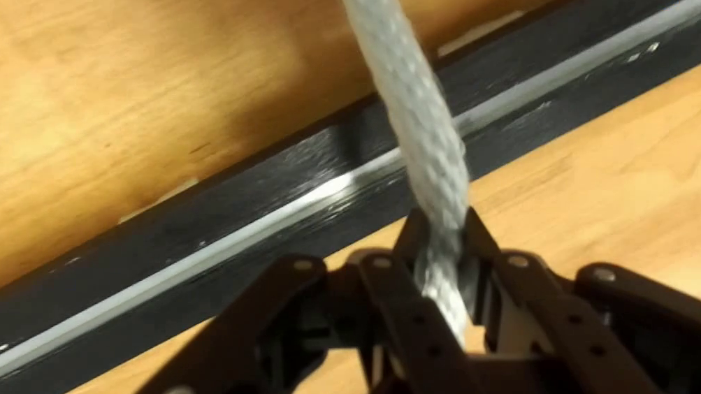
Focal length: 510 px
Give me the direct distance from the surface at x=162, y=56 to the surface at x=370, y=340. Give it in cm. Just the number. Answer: 20.5
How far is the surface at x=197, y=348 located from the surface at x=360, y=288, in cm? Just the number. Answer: 3.8
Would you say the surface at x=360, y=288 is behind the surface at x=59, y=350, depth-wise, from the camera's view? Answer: No.
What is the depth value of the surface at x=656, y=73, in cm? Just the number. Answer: 27.0
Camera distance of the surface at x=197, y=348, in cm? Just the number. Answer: 9.6
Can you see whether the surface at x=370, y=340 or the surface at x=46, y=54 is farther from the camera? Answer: surface at x=46, y=54
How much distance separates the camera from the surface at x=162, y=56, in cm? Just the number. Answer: 26.2
